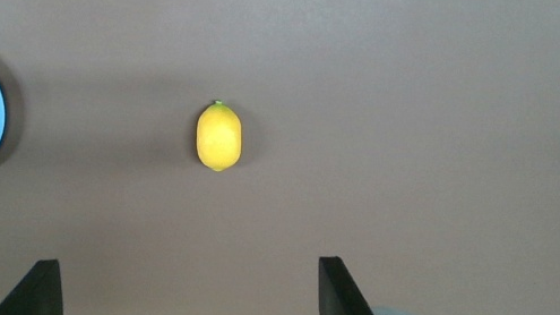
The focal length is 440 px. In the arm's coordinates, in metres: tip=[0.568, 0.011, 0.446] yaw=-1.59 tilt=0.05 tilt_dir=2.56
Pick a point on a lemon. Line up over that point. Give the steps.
Lemon: pixel (218, 125)
Spot straight below the gripper: (217, 97)
Offset right in the image ≈ 0.003 m
Offset up in the image ≈ -0.029 m
Image right, in the arm's axes = (cos(yaw), sin(yaw)) = (cos(-1.59), sin(-1.59)) = (-0.019, -1.000)
Image up, in the arm's axes = (-sin(yaw), cos(yaw)) = (1.000, -0.019)
Move = offset right * image right + offset up * image up = 0.003 * (-0.019, -1.000) + (-0.029) * (1.000, -0.019) = (-0.029, -0.002) m
Target = tip + move = (0.568, 0.011) + (-0.029, -0.002) = (0.539, 0.009) m
Length of the move = sqrt((-0.029)^2 + (-0.002)^2) = 0.029 m
Lined up to begin with (within 0.02 m)? 0.029 >= 0.02, so no
